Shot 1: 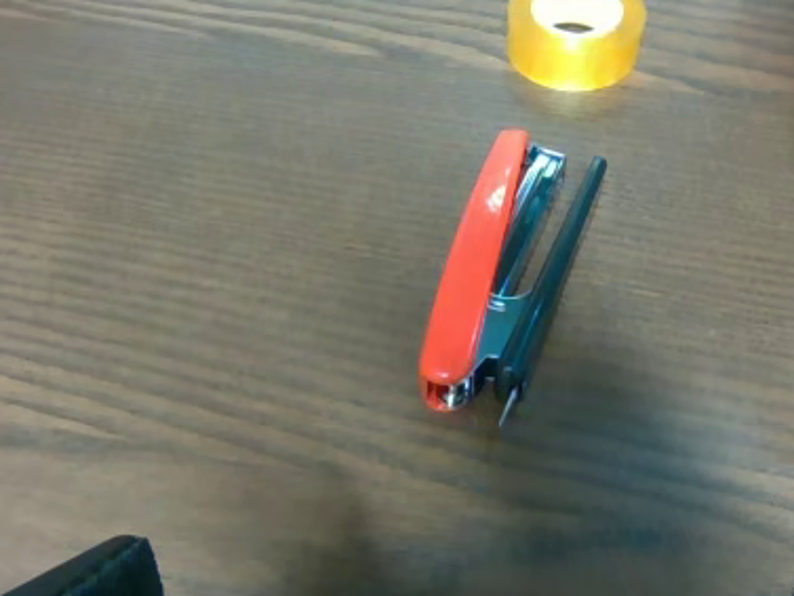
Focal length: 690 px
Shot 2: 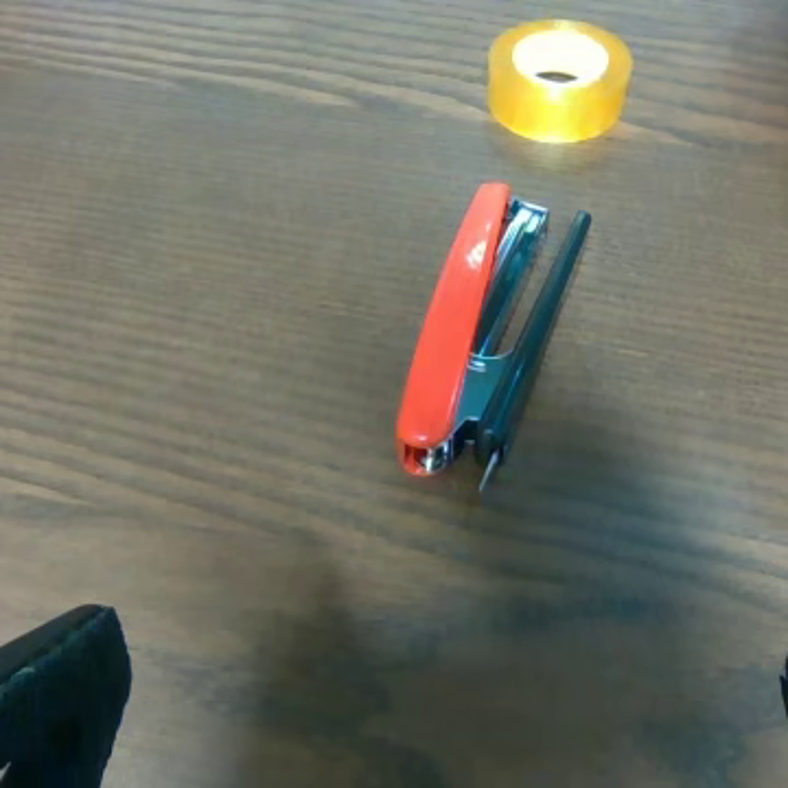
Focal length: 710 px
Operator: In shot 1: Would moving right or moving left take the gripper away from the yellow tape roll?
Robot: Left.
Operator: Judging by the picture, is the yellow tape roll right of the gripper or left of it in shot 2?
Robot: Right.
